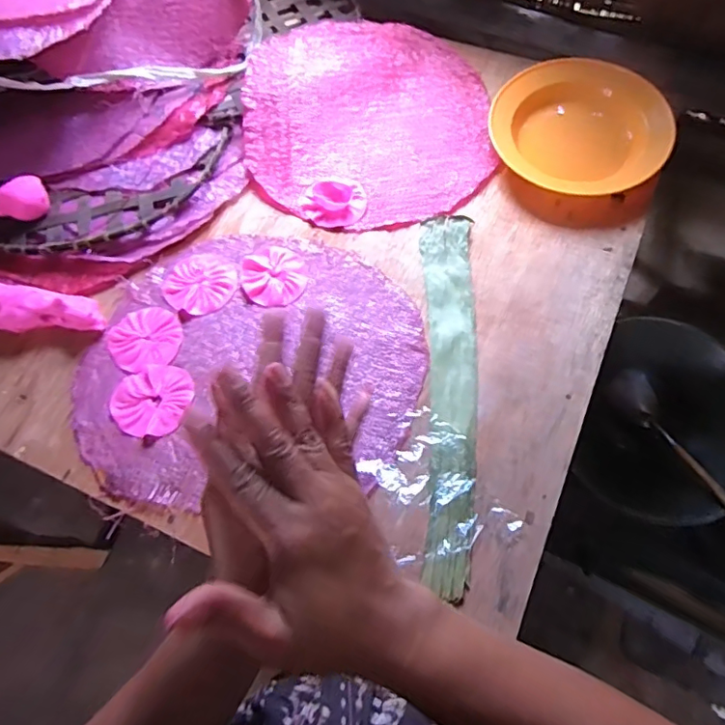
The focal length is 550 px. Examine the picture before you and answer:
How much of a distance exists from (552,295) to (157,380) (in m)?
0.438

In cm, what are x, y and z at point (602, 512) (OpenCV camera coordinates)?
(39.5, 24.2, 87.1)

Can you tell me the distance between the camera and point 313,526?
27.7 cm

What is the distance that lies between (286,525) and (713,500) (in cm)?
69.1

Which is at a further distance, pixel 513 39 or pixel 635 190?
pixel 513 39

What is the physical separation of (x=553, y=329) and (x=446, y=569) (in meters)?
0.270

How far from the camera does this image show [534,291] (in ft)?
1.972

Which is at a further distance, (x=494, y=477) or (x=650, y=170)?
(x=650, y=170)

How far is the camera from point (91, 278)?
658mm

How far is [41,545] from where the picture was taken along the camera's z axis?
121.3cm

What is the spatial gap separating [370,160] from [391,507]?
43.7cm

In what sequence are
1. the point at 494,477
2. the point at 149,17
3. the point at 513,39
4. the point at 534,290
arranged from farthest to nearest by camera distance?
1. the point at 513,39
2. the point at 149,17
3. the point at 534,290
4. the point at 494,477

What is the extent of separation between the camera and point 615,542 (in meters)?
0.862

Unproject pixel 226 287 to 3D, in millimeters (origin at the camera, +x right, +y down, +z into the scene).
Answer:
(-153, -89, 643)

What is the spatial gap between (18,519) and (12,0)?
131.7 centimetres

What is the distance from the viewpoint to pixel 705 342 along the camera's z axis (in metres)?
0.769

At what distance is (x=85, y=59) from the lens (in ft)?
2.227

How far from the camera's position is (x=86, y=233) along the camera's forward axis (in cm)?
66.1

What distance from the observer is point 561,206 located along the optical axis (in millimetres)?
653

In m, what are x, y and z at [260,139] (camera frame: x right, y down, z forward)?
(-0.127, -0.286, 0.697)

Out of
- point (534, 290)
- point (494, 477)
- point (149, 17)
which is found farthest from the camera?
point (149, 17)

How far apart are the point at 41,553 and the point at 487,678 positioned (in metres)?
1.184
